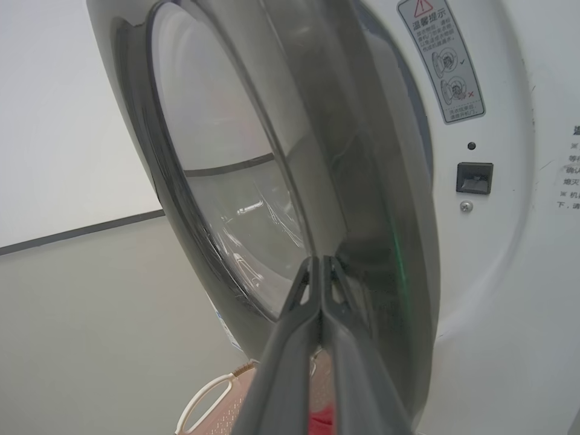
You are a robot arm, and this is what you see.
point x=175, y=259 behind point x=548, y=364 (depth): 0.930 meters
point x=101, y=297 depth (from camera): 0.977 meters
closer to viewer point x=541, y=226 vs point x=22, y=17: point x=541, y=226
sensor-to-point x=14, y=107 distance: 1.221 meters
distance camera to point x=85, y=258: 1.273 meters
